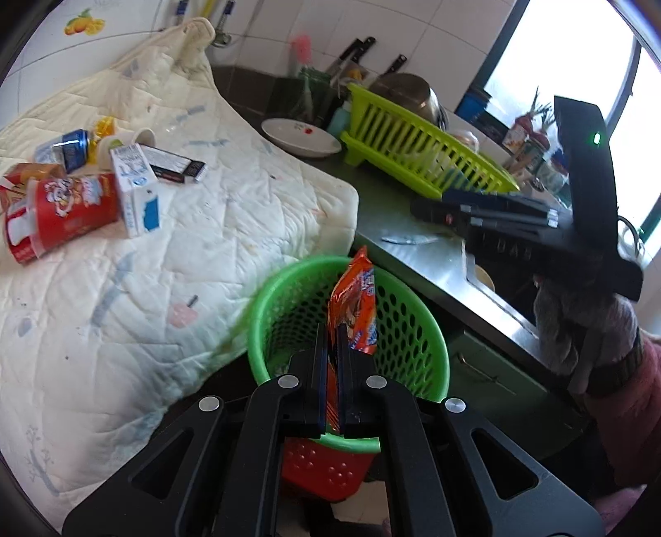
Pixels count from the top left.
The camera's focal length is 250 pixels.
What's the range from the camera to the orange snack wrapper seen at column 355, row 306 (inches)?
about 5.9 in
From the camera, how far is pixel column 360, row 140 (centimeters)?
about 50.4 cm
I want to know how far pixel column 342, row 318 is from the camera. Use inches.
about 5.7 in
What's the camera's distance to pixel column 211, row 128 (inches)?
about 16.0 in
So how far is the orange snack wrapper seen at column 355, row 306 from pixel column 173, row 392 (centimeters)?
about 19.7 cm
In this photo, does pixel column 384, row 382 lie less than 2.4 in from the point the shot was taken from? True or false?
false
